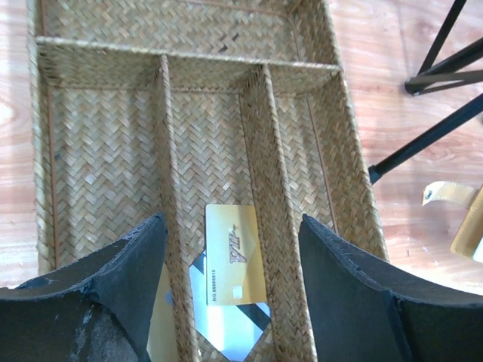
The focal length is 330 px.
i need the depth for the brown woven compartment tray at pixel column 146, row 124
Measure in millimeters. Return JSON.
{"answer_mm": 280}

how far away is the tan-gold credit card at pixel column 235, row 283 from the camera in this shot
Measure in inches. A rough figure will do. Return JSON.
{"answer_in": 11}

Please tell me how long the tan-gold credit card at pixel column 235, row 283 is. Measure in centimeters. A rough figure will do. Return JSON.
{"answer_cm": 9}

